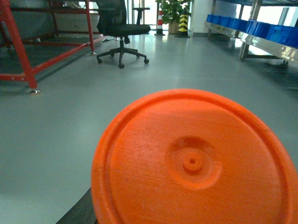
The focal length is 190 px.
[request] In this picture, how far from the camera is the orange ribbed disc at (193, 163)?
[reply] 72 mm.
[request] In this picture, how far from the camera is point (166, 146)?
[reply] 77 mm.
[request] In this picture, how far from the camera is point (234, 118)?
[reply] 77 mm.
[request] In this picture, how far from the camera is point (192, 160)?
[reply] 73 mm.
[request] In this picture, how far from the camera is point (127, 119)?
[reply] 80 mm.
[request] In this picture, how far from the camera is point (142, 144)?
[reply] 78 mm.
